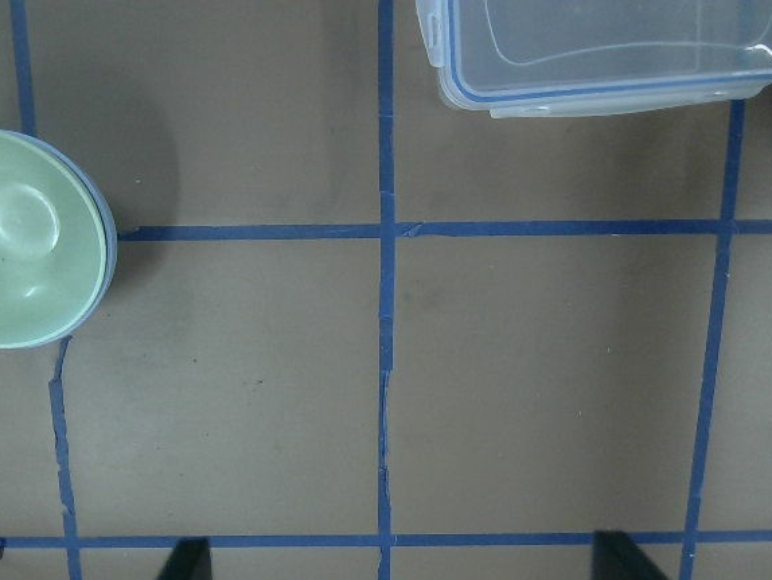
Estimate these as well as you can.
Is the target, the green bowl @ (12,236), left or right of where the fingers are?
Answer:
Left, as far as I can tell.
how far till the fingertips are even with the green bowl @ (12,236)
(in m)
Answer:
About 0.28 m along the axis.
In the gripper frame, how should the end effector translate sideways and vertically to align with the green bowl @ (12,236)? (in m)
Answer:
Go 0.25 m to the left and 0.09 m up.
